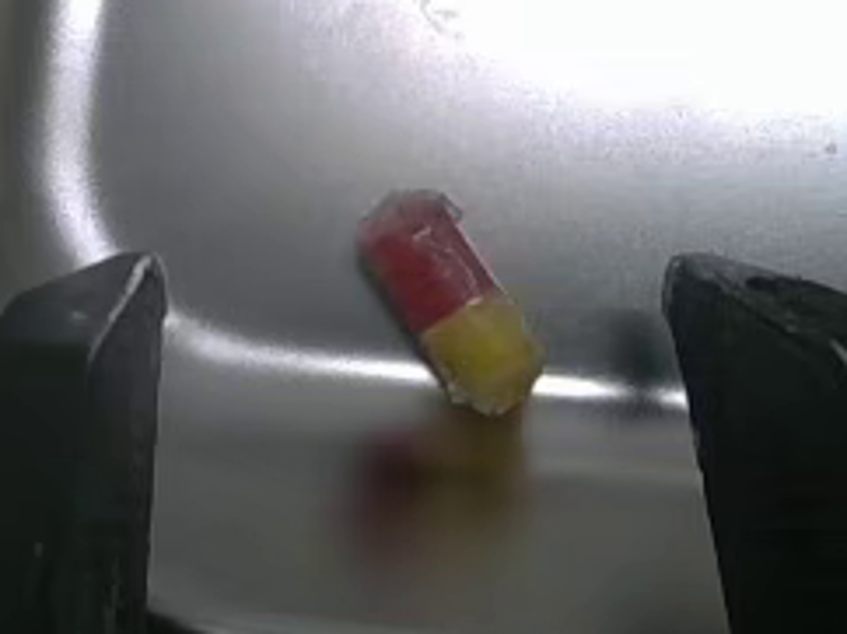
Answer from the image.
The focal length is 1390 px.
How long is the capsule @ [481, 348], as best you can tell in cm? Tell me briefly.
My estimate is 1.9 centimetres.

